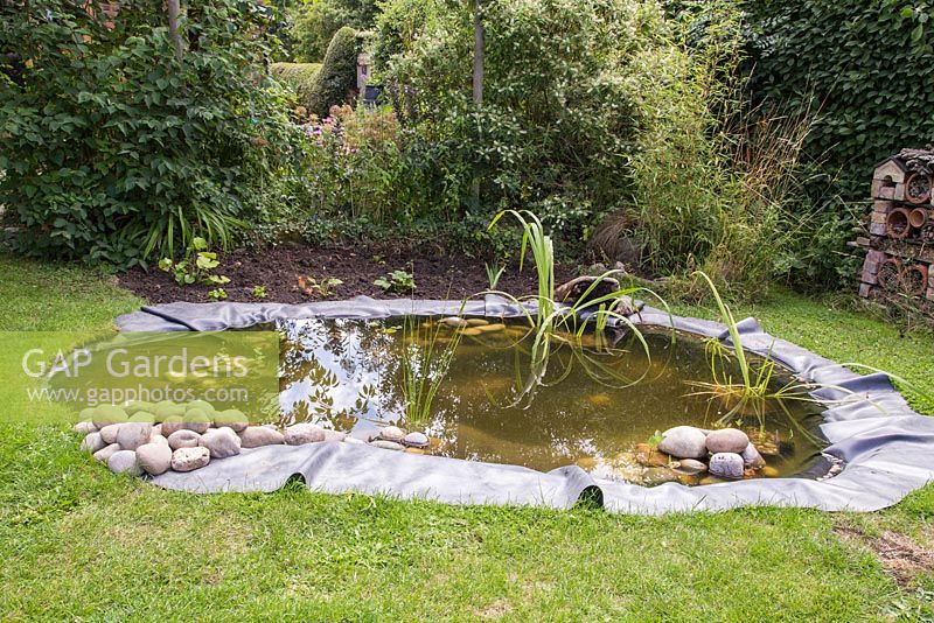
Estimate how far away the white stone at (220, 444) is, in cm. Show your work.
Edge pixels: (201, 442), (240, 442)
Real span ≈ 13.3 cm
Span in the image = 240 − 201 = 39 px
Focal length ≈ 690 px
Distance from the camera = focal length × real span ÷ span in the image = 690 × 13.3 ÷ 39 = 235.3 cm
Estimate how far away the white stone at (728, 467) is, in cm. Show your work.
Edge pixels: (708, 465), (744, 465)
Real span ≈ 13.2 cm
Span in the image = 744 − 708 = 36 px
Distance from the camera = focal length × real span ÷ span in the image = 690 × 13.2 ÷ 36 = 253.0 cm
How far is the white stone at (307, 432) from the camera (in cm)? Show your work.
Edge pixels: (284, 436), (323, 430)
Real span ≈ 14.7 cm
Span in the image = √((323 − 284)² + (436 − 430)²) = 39 px
Distance from the camera = focal length × real span ÷ span in the image = 690 × 14.7 ÷ 39 = 260.1 cm
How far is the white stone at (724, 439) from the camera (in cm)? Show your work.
Edge pixels: (705, 440), (749, 440)
Real span ≈ 16.7 cm
Span in the image = 749 − 705 = 44 px
Distance from the camera = focal length × real span ÷ span in the image = 690 × 16.7 ÷ 44 = 261.9 cm
